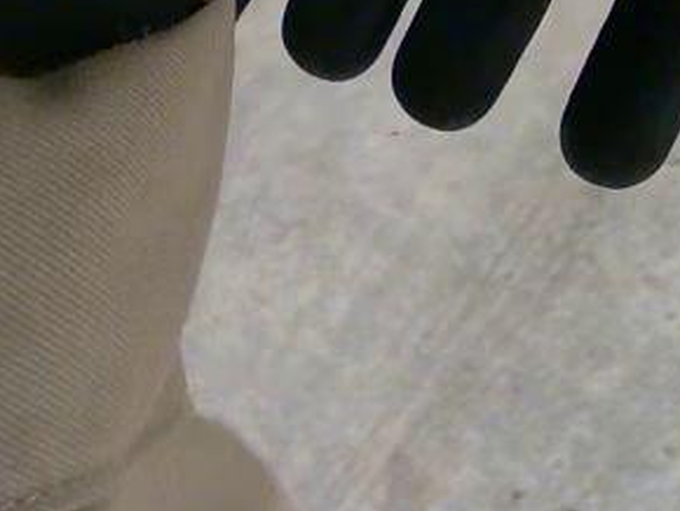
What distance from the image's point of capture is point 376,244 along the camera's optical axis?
0.736 m

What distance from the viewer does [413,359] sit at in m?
0.714

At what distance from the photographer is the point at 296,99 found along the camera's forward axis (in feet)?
2.556

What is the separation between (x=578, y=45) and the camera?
69.2cm

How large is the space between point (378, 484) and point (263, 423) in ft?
0.347

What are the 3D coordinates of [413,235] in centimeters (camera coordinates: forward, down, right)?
(72.5, -1.7, 5.7)

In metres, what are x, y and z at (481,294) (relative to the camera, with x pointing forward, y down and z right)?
(0.699, 0.027, 0.106)

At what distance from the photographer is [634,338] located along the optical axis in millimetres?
654

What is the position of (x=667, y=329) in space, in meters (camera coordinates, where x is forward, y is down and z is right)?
(0.646, 0.049, 0.224)

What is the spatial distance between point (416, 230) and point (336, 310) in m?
0.090

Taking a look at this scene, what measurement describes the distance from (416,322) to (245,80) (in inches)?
10.29

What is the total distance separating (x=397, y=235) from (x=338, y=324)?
0.276ft

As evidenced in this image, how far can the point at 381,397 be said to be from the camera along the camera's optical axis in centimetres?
72.1

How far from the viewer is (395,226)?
73.2 centimetres

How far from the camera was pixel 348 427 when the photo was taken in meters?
0.728

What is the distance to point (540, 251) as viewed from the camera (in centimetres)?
68.6
